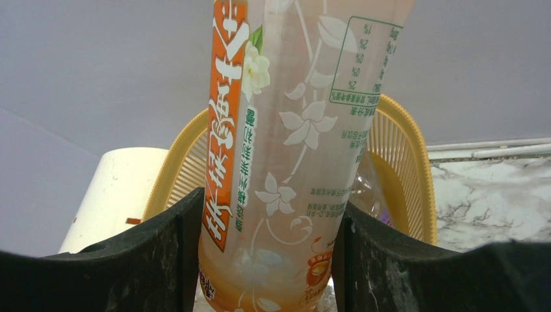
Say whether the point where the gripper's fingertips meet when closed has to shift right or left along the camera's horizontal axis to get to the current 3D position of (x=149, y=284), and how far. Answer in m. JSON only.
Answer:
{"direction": "left", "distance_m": 0.028}

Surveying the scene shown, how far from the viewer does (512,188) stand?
42.8 cm

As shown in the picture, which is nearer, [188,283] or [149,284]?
[149,284]

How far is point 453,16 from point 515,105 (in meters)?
0.202

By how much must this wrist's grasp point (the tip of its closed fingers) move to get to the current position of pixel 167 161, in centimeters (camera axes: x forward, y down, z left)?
(14.6, -1.5, 10.9)

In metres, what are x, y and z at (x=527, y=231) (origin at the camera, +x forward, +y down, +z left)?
(0.399, 0.105, -0.359)

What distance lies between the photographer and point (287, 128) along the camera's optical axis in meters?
0.077

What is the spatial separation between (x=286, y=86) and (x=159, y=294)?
0.234ft

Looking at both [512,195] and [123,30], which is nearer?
[123,30]

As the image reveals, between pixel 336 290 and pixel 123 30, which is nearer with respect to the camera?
pixel 336 290

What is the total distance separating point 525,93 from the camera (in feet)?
1.202

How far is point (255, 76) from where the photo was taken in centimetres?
7.5

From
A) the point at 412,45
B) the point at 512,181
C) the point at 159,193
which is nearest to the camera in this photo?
the point at 159,193

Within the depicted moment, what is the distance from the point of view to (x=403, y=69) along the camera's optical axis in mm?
355

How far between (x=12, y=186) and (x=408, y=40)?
76.5 centimetres

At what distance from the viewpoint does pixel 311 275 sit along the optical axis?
100mm

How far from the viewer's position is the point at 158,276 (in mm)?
82

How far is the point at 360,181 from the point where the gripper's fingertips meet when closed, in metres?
0.171

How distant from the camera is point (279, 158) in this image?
81 mm

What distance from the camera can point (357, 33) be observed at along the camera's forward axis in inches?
2.77

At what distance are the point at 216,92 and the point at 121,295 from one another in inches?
2.34

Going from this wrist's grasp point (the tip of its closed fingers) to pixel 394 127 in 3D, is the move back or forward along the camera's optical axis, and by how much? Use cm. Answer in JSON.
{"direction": "forward", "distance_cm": 9.0}

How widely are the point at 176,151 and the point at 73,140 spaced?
53.8 centimetres

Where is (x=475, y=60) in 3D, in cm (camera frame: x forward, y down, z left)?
(32.8, -11.5, -23.3)

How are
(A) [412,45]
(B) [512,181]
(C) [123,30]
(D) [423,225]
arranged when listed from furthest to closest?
(B) [512,181] → (C) [123,30] → (A) [412,45] → (D) [423,225]

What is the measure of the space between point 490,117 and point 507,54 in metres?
0.133

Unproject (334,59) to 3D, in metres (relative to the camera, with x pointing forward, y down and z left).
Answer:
(0.072, -0.025, -0.014)
